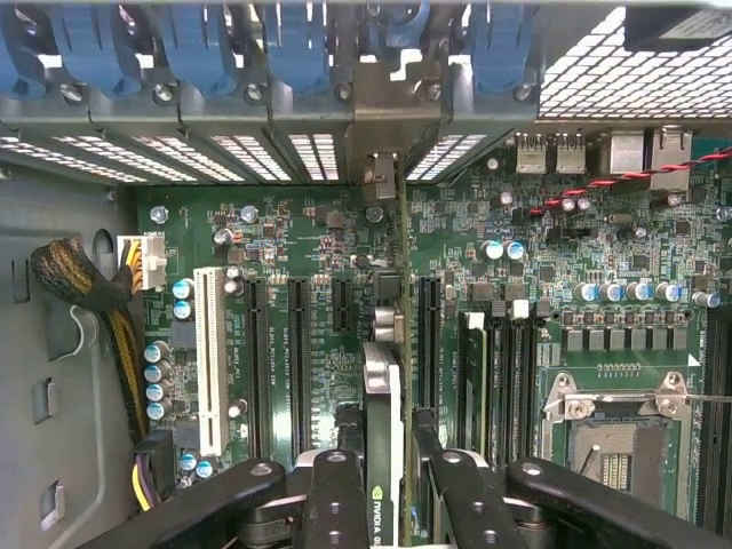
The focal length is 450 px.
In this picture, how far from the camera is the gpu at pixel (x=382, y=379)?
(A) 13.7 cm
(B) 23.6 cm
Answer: (A) 13.7 cm
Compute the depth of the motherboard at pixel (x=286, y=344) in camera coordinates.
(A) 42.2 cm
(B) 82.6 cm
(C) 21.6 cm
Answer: (C) 21.6 cm
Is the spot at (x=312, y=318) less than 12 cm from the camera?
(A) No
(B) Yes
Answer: (A) No
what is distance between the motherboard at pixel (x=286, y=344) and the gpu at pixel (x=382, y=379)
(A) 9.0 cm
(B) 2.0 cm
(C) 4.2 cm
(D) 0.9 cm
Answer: (A) 9.0 cm
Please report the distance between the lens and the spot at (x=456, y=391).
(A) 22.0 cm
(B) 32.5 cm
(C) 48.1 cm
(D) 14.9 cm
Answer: (A) 22.0 cm
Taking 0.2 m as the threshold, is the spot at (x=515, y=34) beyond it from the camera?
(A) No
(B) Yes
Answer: (A) No
